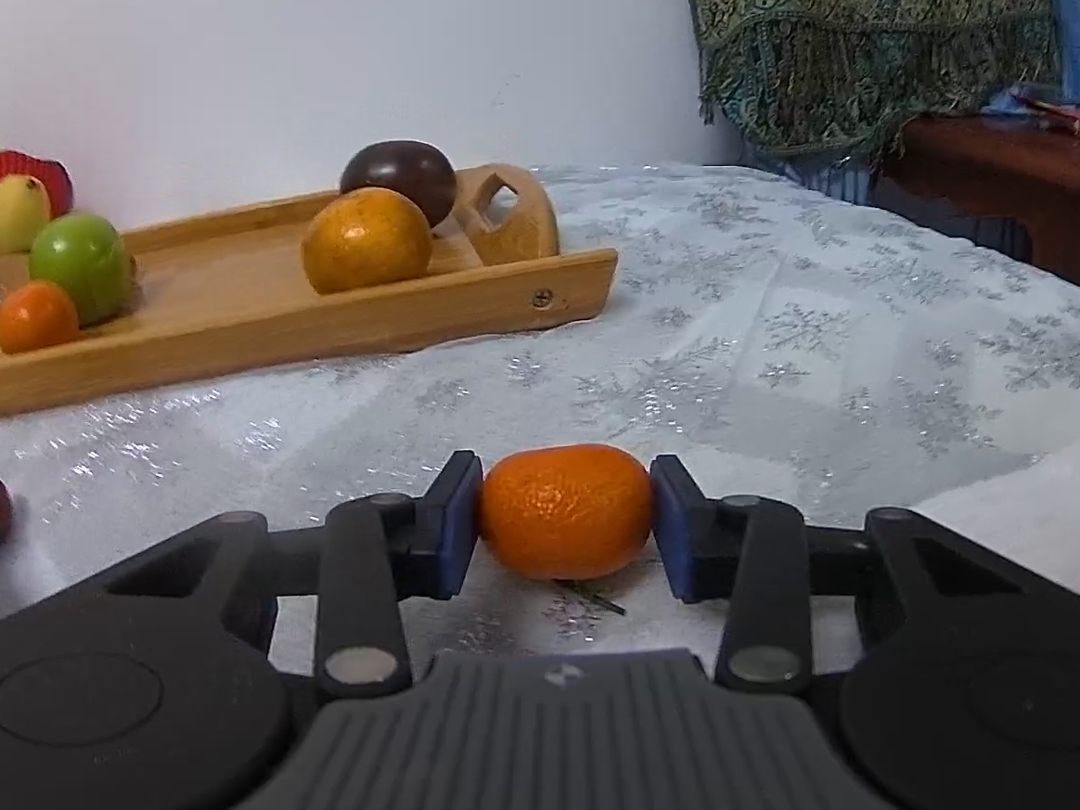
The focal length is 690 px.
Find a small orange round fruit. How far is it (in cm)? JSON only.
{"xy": [561, 510], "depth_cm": 11.3}
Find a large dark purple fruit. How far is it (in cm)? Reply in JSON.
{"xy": [406, 167], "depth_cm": 35.2}
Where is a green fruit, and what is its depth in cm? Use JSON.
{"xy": [76, 250], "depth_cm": 27.7}
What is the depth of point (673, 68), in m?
0.783
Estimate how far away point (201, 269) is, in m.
0.373
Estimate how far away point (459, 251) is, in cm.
35.6
